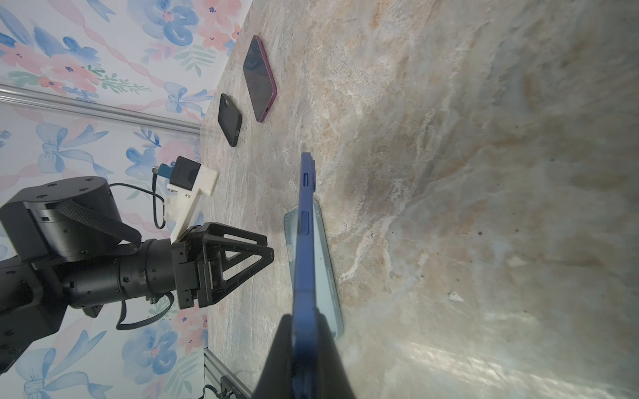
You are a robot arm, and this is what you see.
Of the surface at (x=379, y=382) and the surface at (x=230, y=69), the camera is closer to the surface at (x=379, y=382).
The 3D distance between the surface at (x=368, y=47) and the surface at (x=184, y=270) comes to 27.6 cm.
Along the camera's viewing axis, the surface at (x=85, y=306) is 23.0 cm out.
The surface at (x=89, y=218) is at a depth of 20.0 cm.
